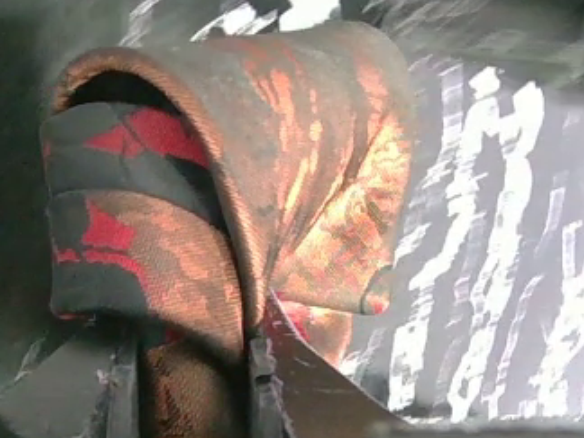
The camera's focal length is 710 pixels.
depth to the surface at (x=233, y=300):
11.1 cm
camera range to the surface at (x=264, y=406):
8.9 cm
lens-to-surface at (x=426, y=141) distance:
32.8 cm
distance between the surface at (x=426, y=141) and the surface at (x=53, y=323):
19.0 cm
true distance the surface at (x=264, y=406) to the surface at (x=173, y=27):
16.1 cm
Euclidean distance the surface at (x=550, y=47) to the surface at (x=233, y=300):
18.9 cm
